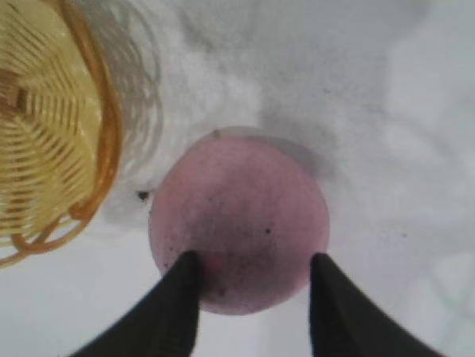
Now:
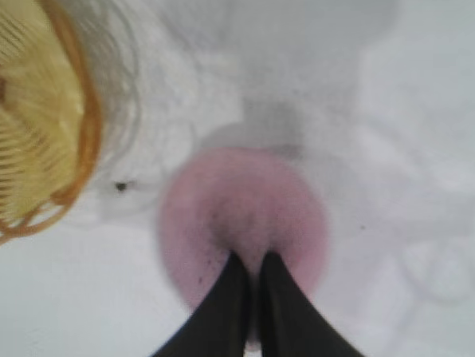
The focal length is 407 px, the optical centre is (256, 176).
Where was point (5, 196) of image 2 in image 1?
[24, 209]
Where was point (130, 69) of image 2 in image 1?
[151, 73]
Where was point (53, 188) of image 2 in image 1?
[72, 201]
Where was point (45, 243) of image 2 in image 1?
[65, 256]
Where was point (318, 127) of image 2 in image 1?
[347, 128]
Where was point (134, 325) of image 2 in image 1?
hidden
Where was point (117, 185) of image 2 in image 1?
[139, 194]
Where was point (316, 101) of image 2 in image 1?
[344, 101]
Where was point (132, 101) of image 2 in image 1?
[154, 107]
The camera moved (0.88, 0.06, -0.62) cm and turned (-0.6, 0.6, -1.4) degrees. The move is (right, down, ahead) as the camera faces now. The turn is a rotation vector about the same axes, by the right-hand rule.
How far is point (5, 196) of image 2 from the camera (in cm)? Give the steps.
In image 1: (24, 209)
Lens distortion: small
Without the rotation = (24, 209) rotated by (0.6, -0.6, 1.4) degrees = (18, 199)
Parallax in x = 18 - 5 = 13 px
Pixels from centre = 18 - 256 = -238 px
Depth = (focal length * move right - pixels from centre * move ahead) / parallax = (407 * 0.88 - (-238) * (-0.62)) / 13 = (358.16 - 147.56) / 13 = 210.6 / 13 = 16.2 cm
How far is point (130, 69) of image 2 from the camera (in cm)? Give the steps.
In image 1: (151, 73)
Lens distortion: small
Without the rotation = (151, 73) rotated by (0.6, -0.6, 1.4) degrees = (149, 66)
Parallax in x = 149 - 130 = 19 px
Pixels from centre = 149 - 256 = -107 px
Depth = (focal length * move right - pixels from centre * move ahead) / parallax = (407 * 0.88 - (-107) * (-0.62)) / 19 = (358.16 - 66.34) / 19 = 291.82 / 19 = 15.4 cm
